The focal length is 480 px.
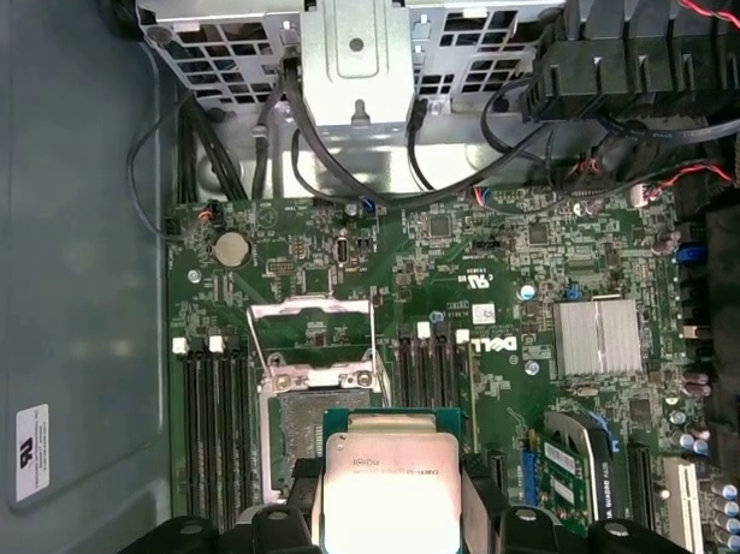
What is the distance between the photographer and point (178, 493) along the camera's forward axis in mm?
267

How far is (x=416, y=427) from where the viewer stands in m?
0.15

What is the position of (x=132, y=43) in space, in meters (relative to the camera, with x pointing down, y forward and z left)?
(-0.126, 0.256, 0.128)

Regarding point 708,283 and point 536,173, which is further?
point 536,173

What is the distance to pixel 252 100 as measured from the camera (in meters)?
0.29

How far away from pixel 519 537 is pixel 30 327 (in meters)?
0.17

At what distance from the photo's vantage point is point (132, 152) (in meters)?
0.25

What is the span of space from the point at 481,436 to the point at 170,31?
264 mm

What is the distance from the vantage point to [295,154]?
0.983 ft

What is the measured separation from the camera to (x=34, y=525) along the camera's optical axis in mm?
163

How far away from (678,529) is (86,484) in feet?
0.98

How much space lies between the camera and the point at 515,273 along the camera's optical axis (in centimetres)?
28.2

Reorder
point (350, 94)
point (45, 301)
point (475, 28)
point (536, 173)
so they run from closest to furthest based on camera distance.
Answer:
point (45, 301)
point (350, 94)
point (475, 28)
point (536, 173)

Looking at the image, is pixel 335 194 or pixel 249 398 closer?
pixel 249 398

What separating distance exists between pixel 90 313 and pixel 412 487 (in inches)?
6.07

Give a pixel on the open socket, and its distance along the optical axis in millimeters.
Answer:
(307, 409), 271 millimeters

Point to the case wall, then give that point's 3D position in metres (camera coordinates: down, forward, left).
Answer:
(34,454), at (0.063, 0.165, 0.119)

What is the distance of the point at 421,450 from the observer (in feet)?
0.49

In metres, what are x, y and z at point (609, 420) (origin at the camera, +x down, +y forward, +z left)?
(0.083, 0.275, -0.139)
